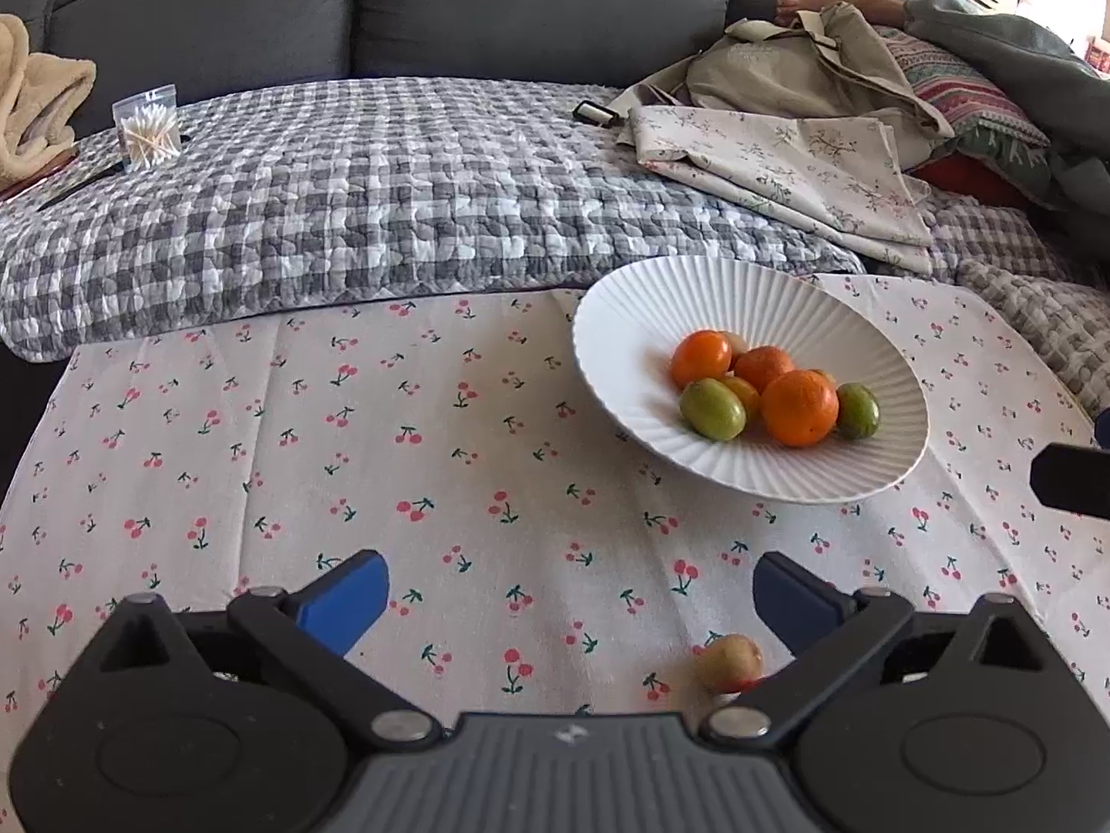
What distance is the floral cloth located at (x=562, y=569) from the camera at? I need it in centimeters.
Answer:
24.6 cm.
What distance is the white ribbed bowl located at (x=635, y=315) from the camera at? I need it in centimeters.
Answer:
34.4 cm.
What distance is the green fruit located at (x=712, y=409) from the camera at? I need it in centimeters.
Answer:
28.0 cm.
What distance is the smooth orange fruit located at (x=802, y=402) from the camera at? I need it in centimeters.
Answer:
27.9 cm.
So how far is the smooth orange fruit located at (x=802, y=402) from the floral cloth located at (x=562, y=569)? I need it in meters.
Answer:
0.148 m.
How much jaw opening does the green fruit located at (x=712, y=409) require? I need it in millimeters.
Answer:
35 mm.
